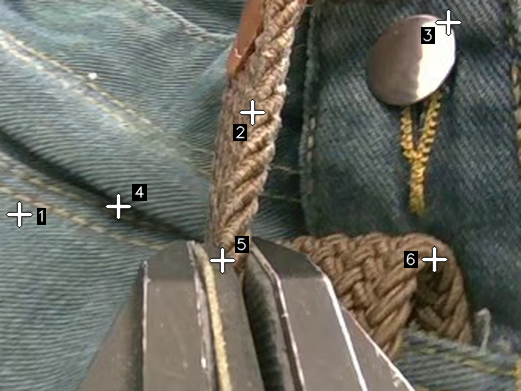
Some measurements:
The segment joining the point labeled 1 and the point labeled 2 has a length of 0.07 meters.
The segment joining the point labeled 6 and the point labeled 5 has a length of 0.04 meters.
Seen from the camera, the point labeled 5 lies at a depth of 0.08 meters.
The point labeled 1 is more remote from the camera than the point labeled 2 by 0.04 meters.
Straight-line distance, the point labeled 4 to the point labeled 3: 0.08 meters.
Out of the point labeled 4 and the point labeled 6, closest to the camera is the point labeled 6.
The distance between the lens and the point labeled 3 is 0.12 meters.
